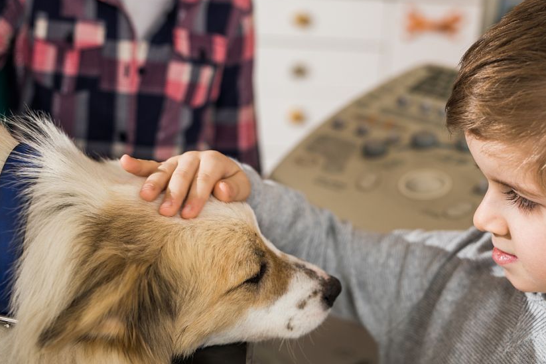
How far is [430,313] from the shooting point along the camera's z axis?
920 millimetres

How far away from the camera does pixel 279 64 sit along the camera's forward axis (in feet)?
10.2

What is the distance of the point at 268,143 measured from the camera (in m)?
3.25

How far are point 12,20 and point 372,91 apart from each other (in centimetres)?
78

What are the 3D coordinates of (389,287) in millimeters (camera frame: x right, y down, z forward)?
(173, 156, 951)

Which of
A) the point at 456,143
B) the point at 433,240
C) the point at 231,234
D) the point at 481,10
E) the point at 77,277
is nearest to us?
the point at 77,277

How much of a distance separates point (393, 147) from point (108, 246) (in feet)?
2.47

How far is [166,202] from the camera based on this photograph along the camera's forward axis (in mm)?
749

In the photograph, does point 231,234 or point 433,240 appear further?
point 433,240

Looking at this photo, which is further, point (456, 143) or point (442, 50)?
point (442, 50)

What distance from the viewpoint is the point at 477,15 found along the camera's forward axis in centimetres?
294

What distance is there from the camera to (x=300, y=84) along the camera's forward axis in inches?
123

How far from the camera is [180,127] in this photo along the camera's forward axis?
145 centimetres

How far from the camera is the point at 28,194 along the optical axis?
0.70 metres

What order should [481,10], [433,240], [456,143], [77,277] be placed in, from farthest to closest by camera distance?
[481,10]
[456,143]
[433,240]
[77,277]

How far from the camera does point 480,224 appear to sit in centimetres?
71

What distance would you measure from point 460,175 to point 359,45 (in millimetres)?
1939

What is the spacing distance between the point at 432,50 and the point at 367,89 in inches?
13.9

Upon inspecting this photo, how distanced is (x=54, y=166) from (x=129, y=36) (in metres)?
0.70

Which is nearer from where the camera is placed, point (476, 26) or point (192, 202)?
point (192, 202)

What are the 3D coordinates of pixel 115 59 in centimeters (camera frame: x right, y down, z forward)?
(-33, -26, 137)

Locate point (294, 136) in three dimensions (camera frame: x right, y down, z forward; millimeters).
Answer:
(106, -225, 3225)

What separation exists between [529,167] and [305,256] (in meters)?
0.42
